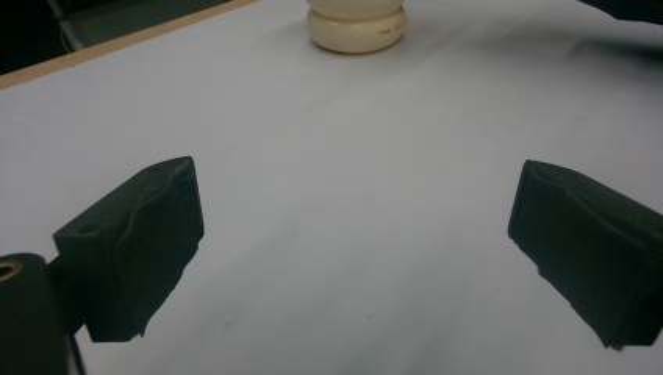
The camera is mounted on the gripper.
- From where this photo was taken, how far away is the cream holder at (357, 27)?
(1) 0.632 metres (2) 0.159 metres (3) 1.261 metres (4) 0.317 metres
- 4
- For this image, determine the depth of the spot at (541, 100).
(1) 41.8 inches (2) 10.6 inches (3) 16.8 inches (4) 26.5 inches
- 2
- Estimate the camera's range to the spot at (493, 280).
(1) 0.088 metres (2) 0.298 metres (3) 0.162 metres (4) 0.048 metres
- 3
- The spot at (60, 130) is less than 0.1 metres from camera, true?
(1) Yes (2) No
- 2
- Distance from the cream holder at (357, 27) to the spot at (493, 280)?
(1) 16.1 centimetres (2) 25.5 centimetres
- 2
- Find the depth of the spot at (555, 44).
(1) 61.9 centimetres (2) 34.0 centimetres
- 2
